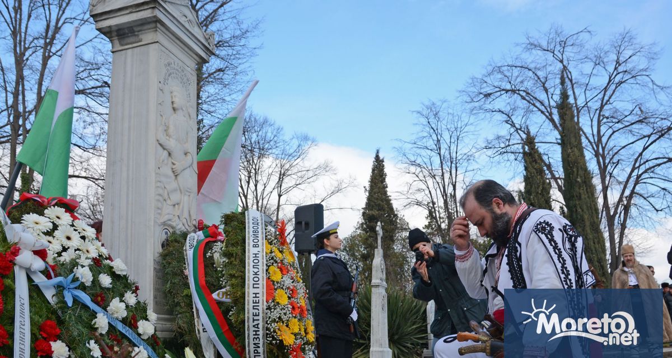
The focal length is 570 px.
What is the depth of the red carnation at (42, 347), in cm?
286.1
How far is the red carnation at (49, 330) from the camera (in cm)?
296.5
